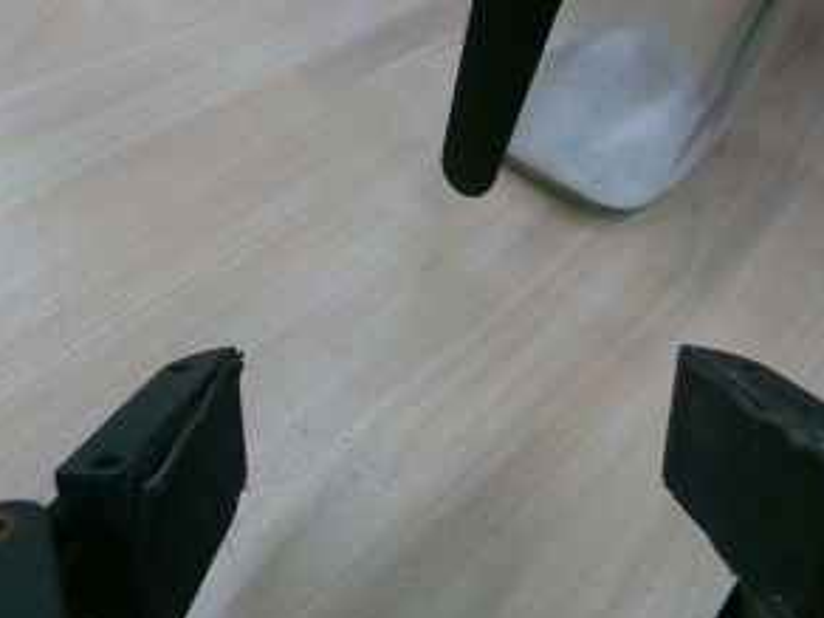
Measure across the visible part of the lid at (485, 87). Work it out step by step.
True size ~ 1.5 cm
Edges: (459, 78), (522, 102)
Size in pixels = sqrt((522 - 459)**2 + (102 - 78)**2) = 67 px
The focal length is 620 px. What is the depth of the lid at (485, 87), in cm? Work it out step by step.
Depth = focal length * true size / size in pixels = 620 * 1.5 / 67 = 13.9 cm
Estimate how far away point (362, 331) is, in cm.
15.2
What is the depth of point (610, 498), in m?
0.134
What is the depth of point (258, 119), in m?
0.190
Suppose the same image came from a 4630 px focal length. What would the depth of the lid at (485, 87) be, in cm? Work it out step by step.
Depth = focal length * true size / size in pixels = 4630 * 1.5 / 67 = 103.7 cm
